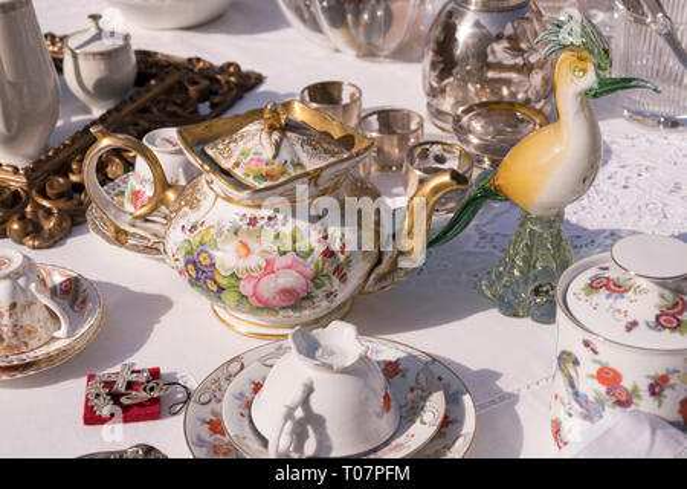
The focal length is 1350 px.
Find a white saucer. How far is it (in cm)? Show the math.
Position in the image: (228, 373)
Edge pixels: (191, 404), (475, 410)
Apparent size = √((475 − 191)² + (410 − 404)²) = 284 px
Physical size ≈ 17.6 cm
Depth = focal length × physical size ÷ apparent size = 1350 × 17.6 ÷ 284 = 83.7 cm
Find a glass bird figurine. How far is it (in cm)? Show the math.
Position in the image: (548, 174)
Edge pixels: (503, 312), (591, 25)
Apparent size = √((591 − 503)² + (312 − 25)²) = 300 px
Physical size ≈ 19.9 cm
Depth = focal length × physical size ÷ apparent size = 1350 × 19.9 ÷ 300 = 89.5 cm
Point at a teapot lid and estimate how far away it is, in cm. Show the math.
Position in the image: (280, 147)
Edge pixels: (206, 155), (359, 138)
Apparent size = √((359 − 206)² + (155 − 138)²) = 154 px
Physical size ≈ 10.1 cm
Depth = focal length × physical size ÷ apparent size = 1350 × 10.1 ÷ 154 = 88.5 cm
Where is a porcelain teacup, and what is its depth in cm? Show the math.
Position in the image: (325, 398)
Edge pixels: (255, 425), (382, 375)
Apparent size = √((382 − 255)² + (425 − 375)²) = 136 px
Physical size ≈ 8.1 cm
Depth = focal length × physical size ÷ apparent size = 1350 × 8.1 ÷ 136 = 80.4 cm
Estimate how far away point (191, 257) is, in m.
0.912
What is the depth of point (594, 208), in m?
1.093
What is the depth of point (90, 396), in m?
0.885
